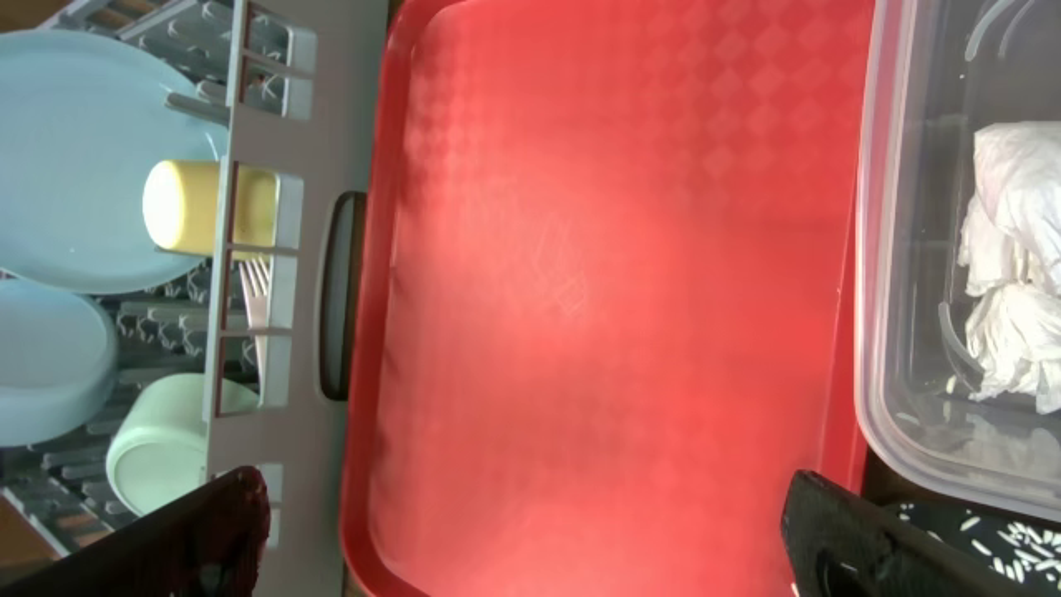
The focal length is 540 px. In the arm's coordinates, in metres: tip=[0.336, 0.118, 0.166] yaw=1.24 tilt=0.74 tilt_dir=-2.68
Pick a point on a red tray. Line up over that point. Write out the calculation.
Red tray: at (602, 390)
Spot straight below the gripper: (737, 396)
Offset right in the picture: about -0.067 m
Offset up in the picture: about -0.001 m
Picture right, in the arm's axes = (cos(yaw), sin(yaw)) = (cos(1.24), sin(1.24)) = (0.325, 0.946)
Picture up, in the arm's axes = (-sin(yaw), cos(yaw)) = (-0.946, 0.325)
Move = offset right * picture right + offset up * picture up = -0.067 * (0.325, 0.946) + (-0.001) * (-0.946, 0.325) = (-0.021, -0.064) m
Target = tip + move = (0.336, 0.118) + (-0.021, -0.064) = (0.315, 0.054) m
Length of the move = sqrt((-0.021)^2 + (-0.064)^2) = 0.067 m
Lined up before the move (within 0.02 m)? 0.067 >= 0.02, so no
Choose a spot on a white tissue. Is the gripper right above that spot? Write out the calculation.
White tissue: at (1015, 320)
Spot straight below the gripper: (737, 396)
Offset right in the picture: about 0.090 m
Offset up in the picture: about 0.033 m
Picture right, in the arm's axes = (cos(yaw), sin(yaw)) = (cos(1.24), sin(1.24)) = (0.325, 0.946)
Picture up, in the arm's axes = (-sin(yaw), cos(yaw)) = (-0.946, 0.325)
Move = offset right * picture right + offset up * picture up = 0.090 * (0.325, 0.946) + 0.033 * (-0.946, 0.325) = (-0.002, 0.096) m
Target = tip + move = (0.336, 0.118) + (-0.002, 0.096) = (0.334, 0.214) m
Length of the move = sqrt((-0.002)^2 + 0.096^2) = 0.096 m
Lined up (within 0.02 m)? 0.096 >= 0.02, so no
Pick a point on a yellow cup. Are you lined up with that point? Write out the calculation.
Yellow cup: at (183, 179)
Spot straight below the gripper: (737, 396)
Offset right in the picture: about -0.296 m
Offset up in the picture: about 0.120 m
Picture right, in the arm's axes = (cos(yaw), sin(yaw)) = (cos(1.24), sin(1.24)) = (0.325, 0.946)
Picture up, in the arm's axes = (-sin(yaw), cos(yaw)) = (-0.946, 0.325)
Move = offset right * picture right + offset up * picture up = -0.296 * (0.325, 0.946) + 0.120 * (-0.946, 0.325) = (-0.210, -0.241) m
Target = tip + move = (0.336, 0.118) + (-0.210, -0.241) = (0.126, -0.123) m
Length of the move = sqrt((-0.210)^2 + (-0.241)^2) = 0.320 m
Lined up (within 0.02 m)? 0.320 >= 0.02, so no
